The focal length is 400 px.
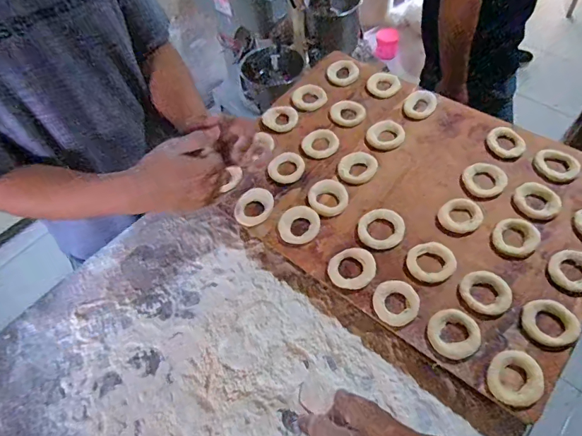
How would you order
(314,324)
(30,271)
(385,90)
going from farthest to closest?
(30,271) > (385,90) > (314,324)

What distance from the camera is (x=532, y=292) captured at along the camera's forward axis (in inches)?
20.35

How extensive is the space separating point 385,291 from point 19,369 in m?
0.520

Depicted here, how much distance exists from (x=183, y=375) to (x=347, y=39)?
6.092ft

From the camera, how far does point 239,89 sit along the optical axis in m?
1.959

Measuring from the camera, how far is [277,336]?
1.828 ft

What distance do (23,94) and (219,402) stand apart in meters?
0.473

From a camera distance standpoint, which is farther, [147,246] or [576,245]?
[147,246]

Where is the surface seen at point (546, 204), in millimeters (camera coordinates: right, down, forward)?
(379, -19, 574)

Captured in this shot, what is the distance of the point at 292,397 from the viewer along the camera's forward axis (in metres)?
0.517

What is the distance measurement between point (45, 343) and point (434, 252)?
0.572 m

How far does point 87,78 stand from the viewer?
58.8 cm

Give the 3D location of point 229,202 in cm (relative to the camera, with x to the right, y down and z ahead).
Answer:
(-9.7, -2.6, 66.1)

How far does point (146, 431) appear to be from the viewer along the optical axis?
1.711 ft

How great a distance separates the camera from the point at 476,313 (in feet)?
1.683

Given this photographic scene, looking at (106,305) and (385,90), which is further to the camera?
(385,90)

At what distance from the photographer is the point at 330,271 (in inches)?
22.36

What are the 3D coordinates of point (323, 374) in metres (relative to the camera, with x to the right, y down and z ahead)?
(0.045, 0.209, 0.532)

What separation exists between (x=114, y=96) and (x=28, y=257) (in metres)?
1.625

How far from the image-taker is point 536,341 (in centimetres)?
48.0

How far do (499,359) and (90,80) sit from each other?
664 millimetres

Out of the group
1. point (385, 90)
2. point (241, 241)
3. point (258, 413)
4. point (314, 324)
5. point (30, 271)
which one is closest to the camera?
point (258, 413)
